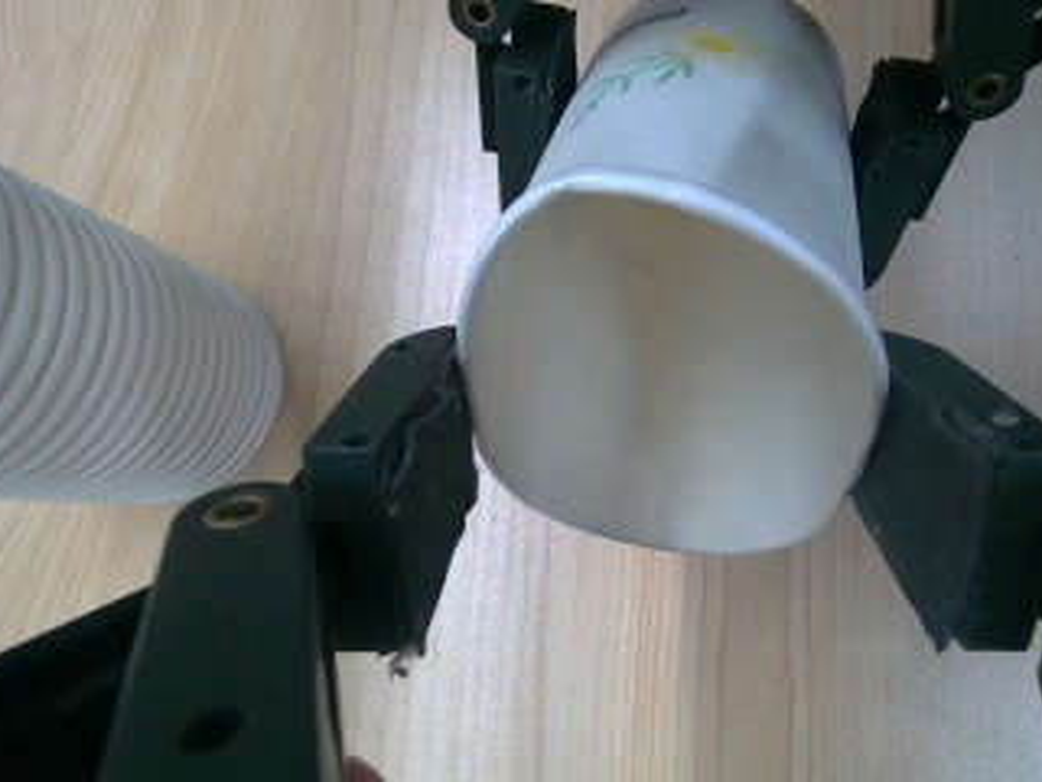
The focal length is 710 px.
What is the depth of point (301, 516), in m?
0.072
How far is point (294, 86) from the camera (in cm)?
23.6
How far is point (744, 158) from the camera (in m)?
0.080
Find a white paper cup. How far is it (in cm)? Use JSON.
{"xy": [675, 366], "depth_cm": 9.0}
